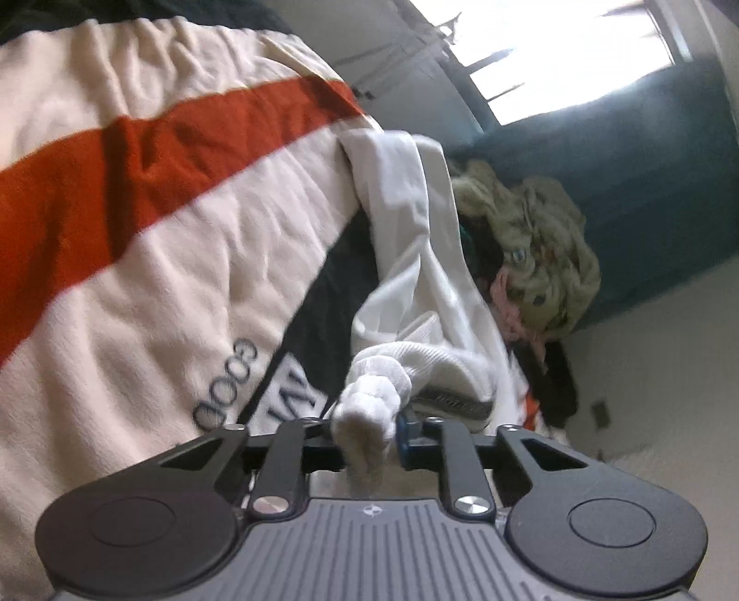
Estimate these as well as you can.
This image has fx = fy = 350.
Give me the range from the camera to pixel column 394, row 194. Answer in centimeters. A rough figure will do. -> About 40 centimeters from the camera.
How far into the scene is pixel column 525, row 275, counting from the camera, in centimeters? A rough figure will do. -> I'd estimate 141 centimeters.
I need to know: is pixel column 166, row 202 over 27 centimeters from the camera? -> No
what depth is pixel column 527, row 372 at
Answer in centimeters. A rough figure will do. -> It's 136 centimeters away.
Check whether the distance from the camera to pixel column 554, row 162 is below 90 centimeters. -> No
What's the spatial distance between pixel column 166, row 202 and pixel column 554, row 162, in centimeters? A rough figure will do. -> roughly 177 centimeters
